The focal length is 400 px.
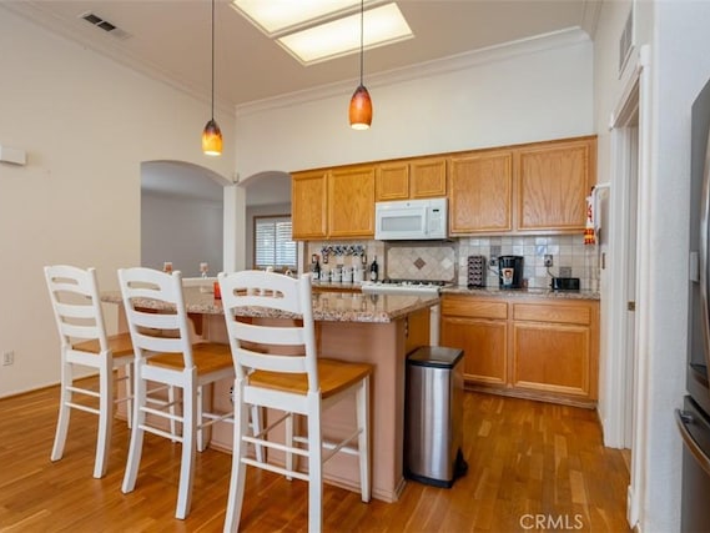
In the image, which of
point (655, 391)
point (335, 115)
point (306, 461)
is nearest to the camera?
point (655, 391)

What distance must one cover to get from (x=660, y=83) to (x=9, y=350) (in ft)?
14.6

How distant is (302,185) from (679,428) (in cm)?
408

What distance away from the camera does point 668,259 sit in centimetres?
146

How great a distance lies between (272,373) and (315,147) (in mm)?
3657

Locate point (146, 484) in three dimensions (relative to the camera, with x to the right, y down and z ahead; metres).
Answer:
(-1.04, 1.09, 1.96)

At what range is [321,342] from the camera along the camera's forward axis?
2.05 metres

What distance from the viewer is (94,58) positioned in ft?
12.1

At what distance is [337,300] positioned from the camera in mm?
2136

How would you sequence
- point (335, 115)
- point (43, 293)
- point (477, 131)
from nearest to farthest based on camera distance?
point (43, 293) → point (477, 131) → point (335, 115)

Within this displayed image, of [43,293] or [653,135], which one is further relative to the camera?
[43,293]

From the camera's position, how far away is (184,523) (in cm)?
168

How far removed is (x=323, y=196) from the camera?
455 cm

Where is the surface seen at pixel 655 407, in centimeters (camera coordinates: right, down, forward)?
(111, 52, 146)

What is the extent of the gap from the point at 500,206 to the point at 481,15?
160cm

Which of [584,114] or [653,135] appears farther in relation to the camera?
[584,114]

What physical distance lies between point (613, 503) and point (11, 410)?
3.87 metres

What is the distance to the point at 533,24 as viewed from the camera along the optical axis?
341 cm

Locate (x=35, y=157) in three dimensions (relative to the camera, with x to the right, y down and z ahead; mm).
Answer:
(-2684, -912, 3297)

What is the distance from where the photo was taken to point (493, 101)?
154 inches

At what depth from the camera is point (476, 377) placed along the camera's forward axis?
134 inches

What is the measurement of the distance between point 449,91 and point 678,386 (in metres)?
3.49

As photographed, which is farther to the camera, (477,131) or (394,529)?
(477,131)
